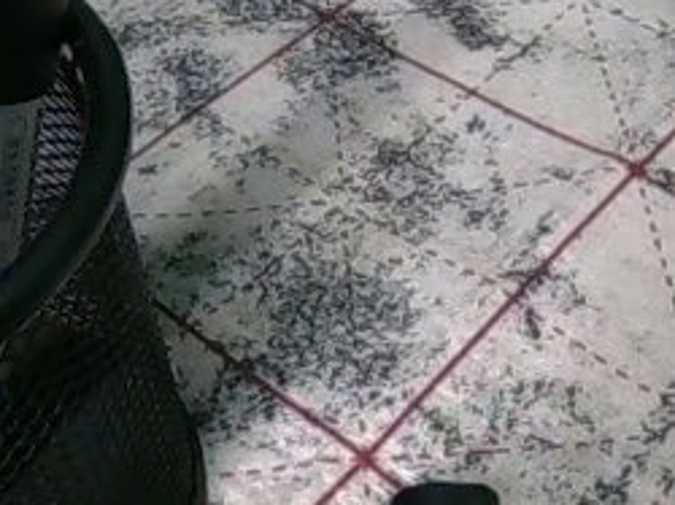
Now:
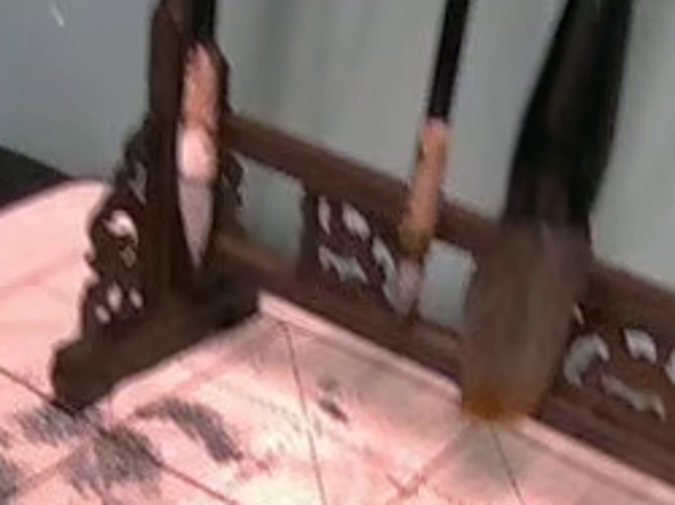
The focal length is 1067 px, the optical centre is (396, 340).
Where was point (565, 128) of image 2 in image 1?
out of view
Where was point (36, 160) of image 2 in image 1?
out of view
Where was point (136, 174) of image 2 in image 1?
out of view
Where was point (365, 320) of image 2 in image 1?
out of view
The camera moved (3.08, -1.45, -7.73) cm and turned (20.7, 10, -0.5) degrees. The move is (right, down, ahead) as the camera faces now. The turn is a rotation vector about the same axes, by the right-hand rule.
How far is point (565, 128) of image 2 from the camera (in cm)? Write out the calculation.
Match in image 1: out of view, so can't triangulate
Estimated depth ~ 26.2 cm
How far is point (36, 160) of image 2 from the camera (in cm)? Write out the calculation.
Match in image 1: out of view, so can't triangulate
Estimated depth ~ 55.1 cm
